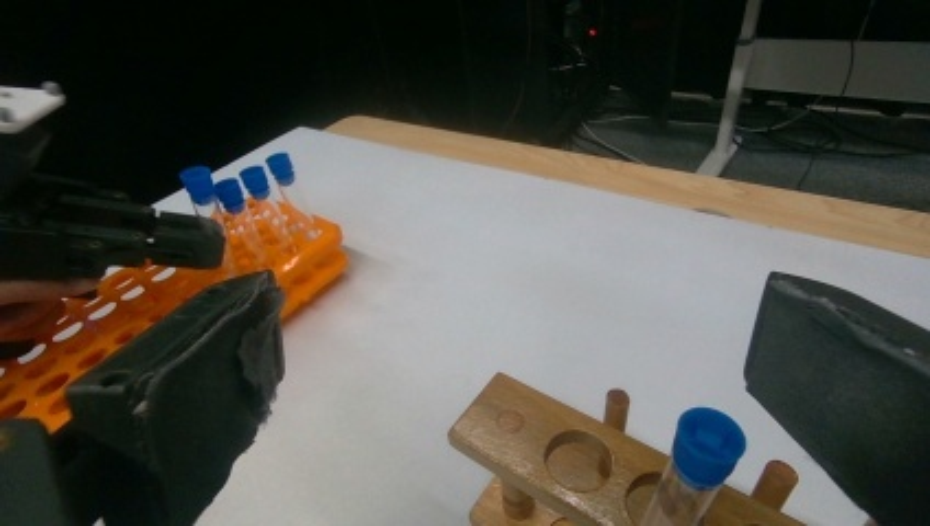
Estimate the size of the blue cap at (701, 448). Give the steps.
Physical size ≈ 1.9 cm
Endpoints: (680, 470), (731, 419)
Size in the image = sqrt((731 - 680)^2 + (470 - 419)^2) = 72 px
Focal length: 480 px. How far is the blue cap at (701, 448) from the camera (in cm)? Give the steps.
Distance from the camera = focal length * physical size / size in the image = 480 * 1.9 / 72 = 12.7 cm
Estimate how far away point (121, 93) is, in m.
1.048
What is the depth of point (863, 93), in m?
1.338
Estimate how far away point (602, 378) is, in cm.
29.0
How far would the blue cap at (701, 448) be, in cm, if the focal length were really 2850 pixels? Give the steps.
Distance from the camera = focal length * physical size / size in the image = 2850 * 1.9 / 72 = 75.2 cm
